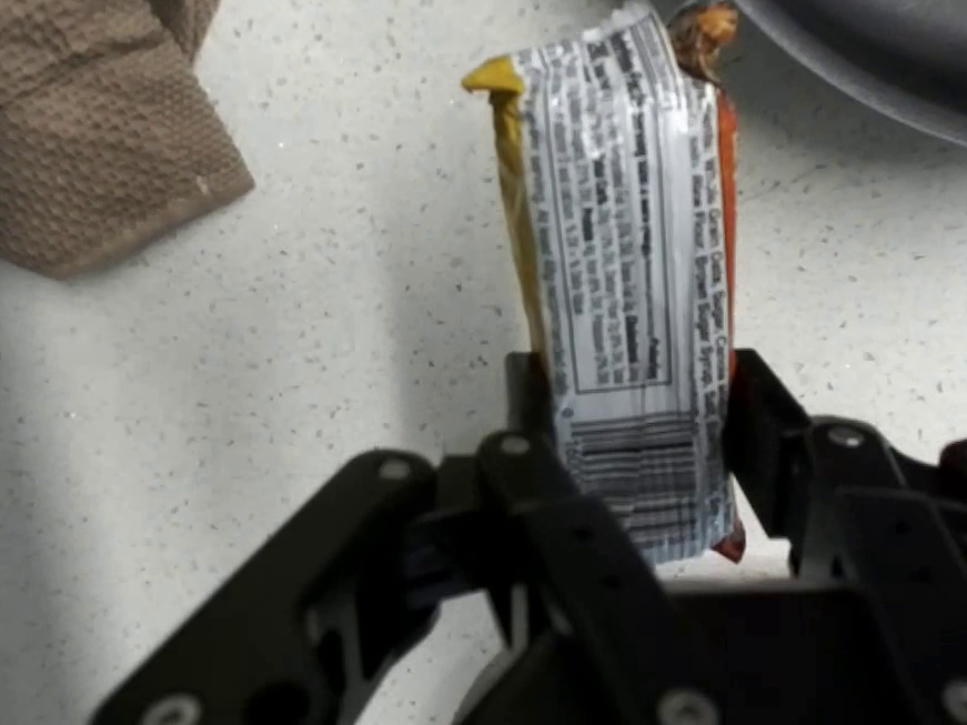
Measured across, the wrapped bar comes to 39 mm.
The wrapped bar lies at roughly 145 mm from the camera.
